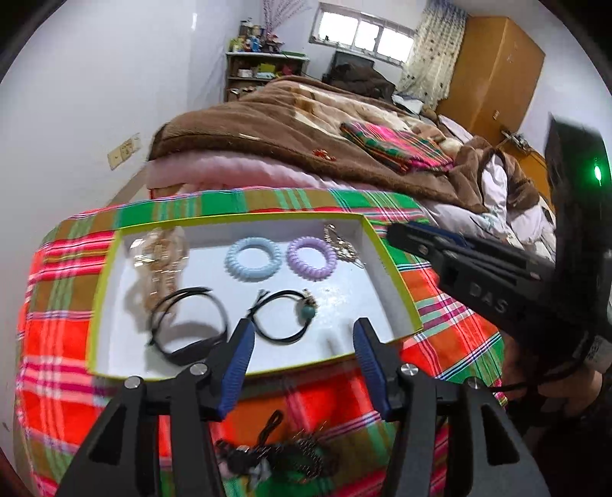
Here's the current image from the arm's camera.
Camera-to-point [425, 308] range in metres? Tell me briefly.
I'd say 0.237 m.
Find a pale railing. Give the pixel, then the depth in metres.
I can't answer that: there isn't a pale railing in the photo.
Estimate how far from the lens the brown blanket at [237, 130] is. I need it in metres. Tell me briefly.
About 0.402 m from the camera.
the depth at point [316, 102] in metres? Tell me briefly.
Point [316, 102] sits about 0.729 m away.
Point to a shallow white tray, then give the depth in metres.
[390, 275], 0.228 m
